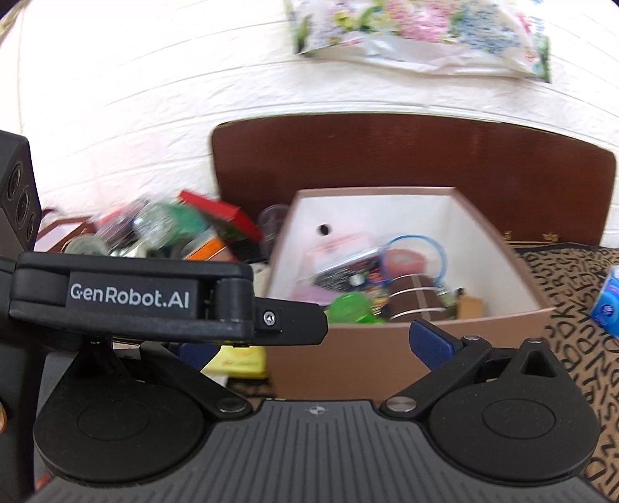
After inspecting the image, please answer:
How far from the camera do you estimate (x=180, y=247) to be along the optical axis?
1.216 ft

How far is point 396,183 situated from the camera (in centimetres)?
45.4

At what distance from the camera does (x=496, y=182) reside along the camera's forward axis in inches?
16.82

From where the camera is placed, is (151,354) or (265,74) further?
(265,74)

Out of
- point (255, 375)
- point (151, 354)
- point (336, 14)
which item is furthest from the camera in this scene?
point (336, 14)

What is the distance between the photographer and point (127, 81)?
401 mm

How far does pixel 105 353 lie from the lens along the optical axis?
0.07 meters

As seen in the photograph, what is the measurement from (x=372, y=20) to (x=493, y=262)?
0.38m

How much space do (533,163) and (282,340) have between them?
0.53 meters

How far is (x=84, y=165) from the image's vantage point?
48.7cm

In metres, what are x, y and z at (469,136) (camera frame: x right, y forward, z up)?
(0.248, 0.399, 0.188)

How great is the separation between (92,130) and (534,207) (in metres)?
0.92

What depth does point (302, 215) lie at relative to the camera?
0.46 metres

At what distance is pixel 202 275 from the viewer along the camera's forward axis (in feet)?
0.22

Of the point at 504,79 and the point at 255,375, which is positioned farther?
the point at 504,79

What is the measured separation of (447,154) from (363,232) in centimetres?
19.7

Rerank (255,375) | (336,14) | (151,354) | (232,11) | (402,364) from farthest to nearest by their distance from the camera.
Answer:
(232,11) > (336,14) > (255,375) > (402,364) > (151,354)

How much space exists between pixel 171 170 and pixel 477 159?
55.5 centimetres

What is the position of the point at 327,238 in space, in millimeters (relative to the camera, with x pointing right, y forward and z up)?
(16, 499, 22)

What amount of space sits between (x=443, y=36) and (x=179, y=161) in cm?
50.5

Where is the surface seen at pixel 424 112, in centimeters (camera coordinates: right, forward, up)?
(17.6, 41.6, 23.0)

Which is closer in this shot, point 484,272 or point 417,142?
point 484,272

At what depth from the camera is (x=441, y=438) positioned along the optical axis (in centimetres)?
4.3
